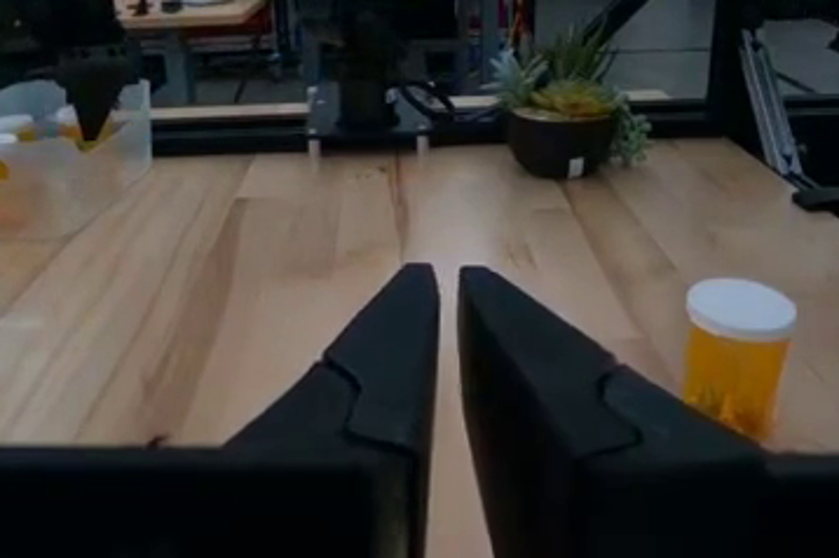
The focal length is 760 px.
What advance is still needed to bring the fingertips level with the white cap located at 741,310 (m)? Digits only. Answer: 0.200
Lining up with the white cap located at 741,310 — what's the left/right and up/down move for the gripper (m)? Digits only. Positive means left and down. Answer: [-0.146, +0.117]
